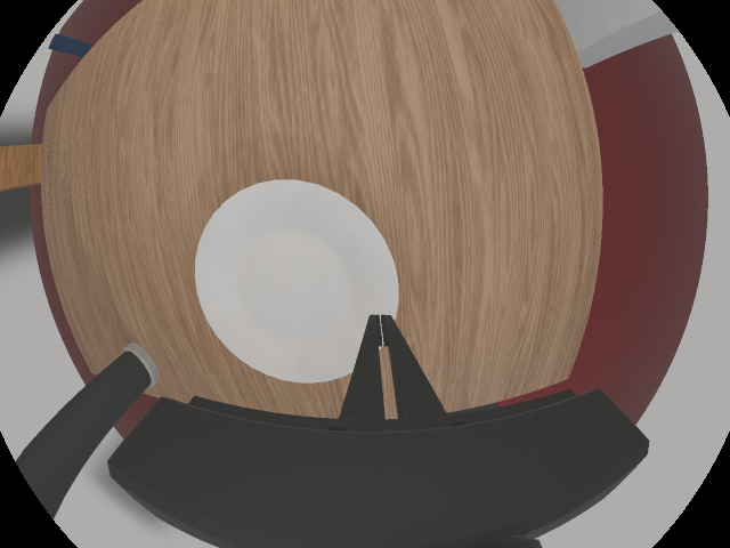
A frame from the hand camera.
Is the spot at [524, 273] further away from the camera than the spot at [373, 78]? (Y/N)
Answer: Y
For the spot at [251, 395] and the spot at [315, 19], which is farther from the camera?
Answer: Probably the spot at [251, 395].
How far do you reckon the spot at [524, 273] is from the plate at pixel [293, 279]? (in meters)
Answer: approx 0.256 m
In the actual world, the spot at [400, 153] is how far from the spot at [373, 78]? (in meters)
Answer: I get 0.085 m.
For this image, is the plate at pixel [293, 279] less than 0.4 m away from the camera? (Y/N)
Answer: Y
Range to the spot at [464, 104]? (in meters)
Answer: Approximately 0.192 m.
If I'm looking through this camera, how far away is the spot at [400, 153]? (in meters)
Answer: Roughly 0.212 m from the viewpoint.
Judging from the image, how far is the spot at [464, 104] from the spot at [315, 19]? (in meters)
Answer: roughly 0.190 m
